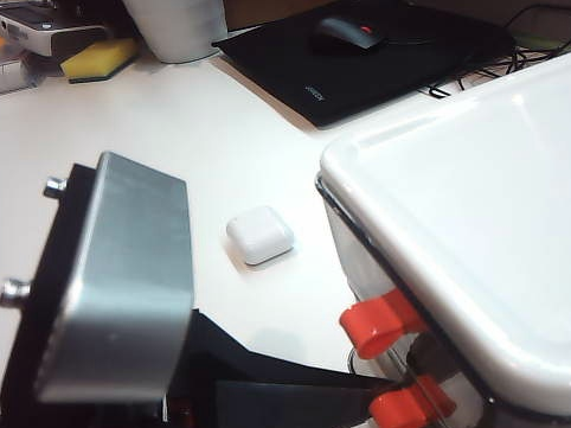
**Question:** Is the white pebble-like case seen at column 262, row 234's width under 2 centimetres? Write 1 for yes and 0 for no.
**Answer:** 0

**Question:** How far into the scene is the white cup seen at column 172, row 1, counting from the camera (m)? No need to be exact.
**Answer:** approx. 0.79 metres

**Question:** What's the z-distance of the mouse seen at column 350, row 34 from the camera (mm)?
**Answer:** approx. 686 millimetres

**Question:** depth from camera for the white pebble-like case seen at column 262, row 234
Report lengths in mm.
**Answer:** approx. 409 millimetres

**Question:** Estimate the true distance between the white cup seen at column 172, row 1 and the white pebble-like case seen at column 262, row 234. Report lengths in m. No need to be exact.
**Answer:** approx. 0.55 metres

